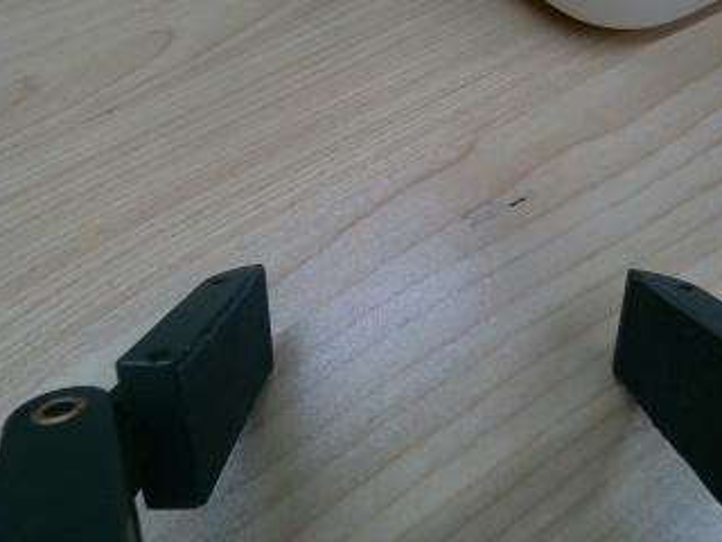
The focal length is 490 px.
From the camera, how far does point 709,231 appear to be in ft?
0.38

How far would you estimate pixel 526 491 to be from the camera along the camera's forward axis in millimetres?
90

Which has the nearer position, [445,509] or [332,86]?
[445,509]

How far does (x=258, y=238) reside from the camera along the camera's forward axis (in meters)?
0.12

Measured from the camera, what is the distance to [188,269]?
0.12 m

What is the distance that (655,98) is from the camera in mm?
137

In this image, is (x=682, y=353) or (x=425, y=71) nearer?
(x=682, y=353)

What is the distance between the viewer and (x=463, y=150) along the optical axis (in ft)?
0.43

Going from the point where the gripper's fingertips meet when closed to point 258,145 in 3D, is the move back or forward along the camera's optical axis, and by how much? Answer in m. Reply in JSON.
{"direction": "forward", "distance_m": 0.023}

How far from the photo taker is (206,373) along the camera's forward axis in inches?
2.71

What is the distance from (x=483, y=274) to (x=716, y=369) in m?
0.06

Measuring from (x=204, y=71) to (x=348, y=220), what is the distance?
71 millimetres

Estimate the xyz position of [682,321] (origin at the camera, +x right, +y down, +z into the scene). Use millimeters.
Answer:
(47, 8, 69)

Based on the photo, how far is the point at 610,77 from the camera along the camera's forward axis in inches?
5.59

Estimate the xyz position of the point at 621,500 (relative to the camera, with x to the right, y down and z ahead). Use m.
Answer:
(0.049, 0.043, 0.088)

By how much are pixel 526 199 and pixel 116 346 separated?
10.2 cm

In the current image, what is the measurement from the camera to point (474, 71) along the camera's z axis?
0.479ft

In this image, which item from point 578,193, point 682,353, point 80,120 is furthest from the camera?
point 80,120

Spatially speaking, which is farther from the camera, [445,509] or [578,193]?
[578,193]

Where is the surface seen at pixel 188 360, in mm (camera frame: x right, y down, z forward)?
(-22, 11, 64)

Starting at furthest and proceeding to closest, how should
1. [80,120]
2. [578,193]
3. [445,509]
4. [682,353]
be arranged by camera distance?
[80,120]
[578,193]
[445,509]
[682,353]

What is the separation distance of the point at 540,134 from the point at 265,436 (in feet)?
0.34

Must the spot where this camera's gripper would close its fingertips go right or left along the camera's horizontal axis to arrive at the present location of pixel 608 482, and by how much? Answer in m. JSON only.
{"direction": "right", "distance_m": 0.029}

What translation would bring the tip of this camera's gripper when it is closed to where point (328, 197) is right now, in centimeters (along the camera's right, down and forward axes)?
(-2.6, -2.6, 1.4)

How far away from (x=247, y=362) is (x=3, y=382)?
0.06 metres

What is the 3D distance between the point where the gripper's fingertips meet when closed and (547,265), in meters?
0.03

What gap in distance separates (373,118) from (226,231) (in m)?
0.05
